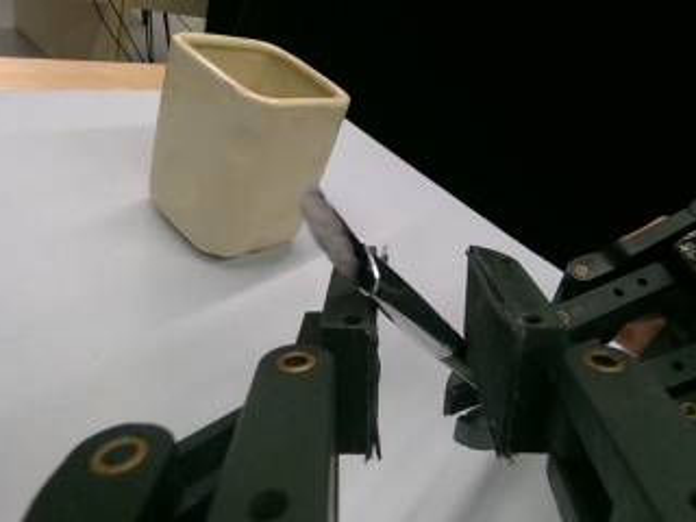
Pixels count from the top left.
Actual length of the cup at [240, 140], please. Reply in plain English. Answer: 134mm end to end.
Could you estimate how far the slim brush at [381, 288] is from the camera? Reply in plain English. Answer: The depth is 90mm.
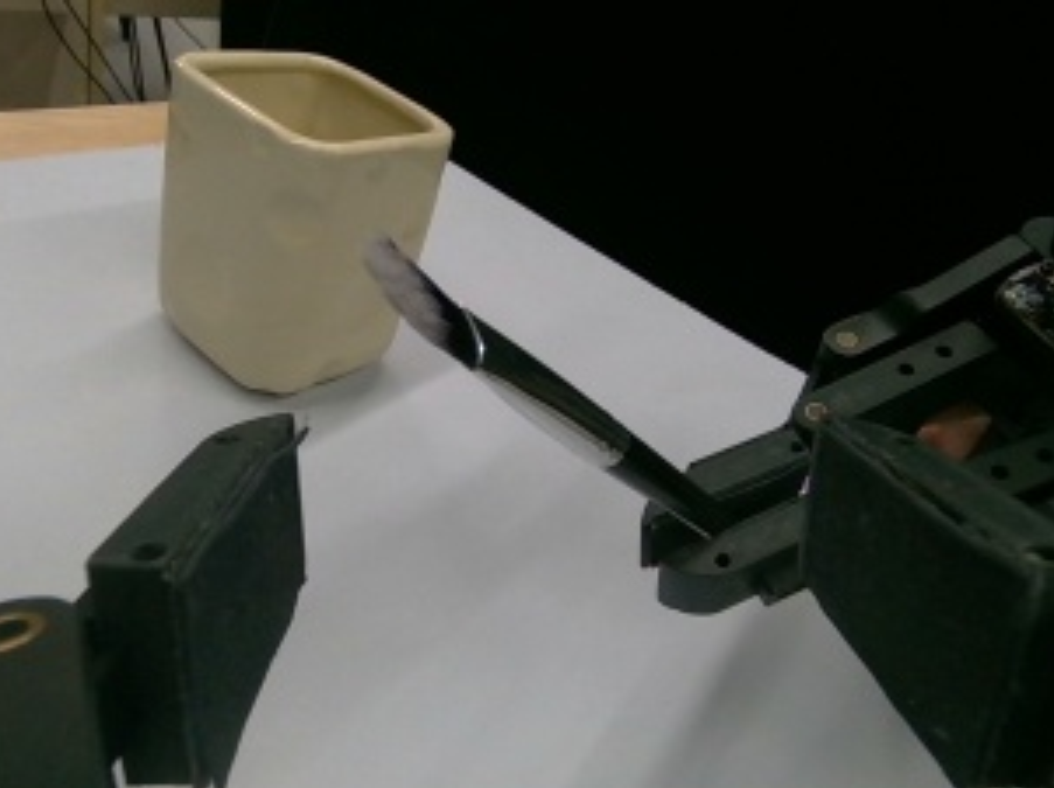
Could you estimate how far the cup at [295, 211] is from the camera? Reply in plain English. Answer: The depth is 245mm.
